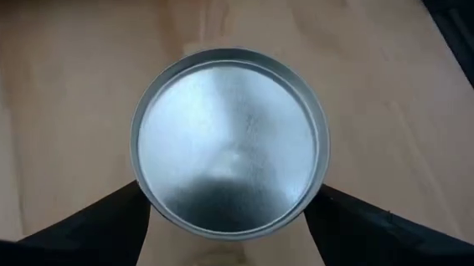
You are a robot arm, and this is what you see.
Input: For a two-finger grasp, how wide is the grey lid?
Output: 71 millimetres
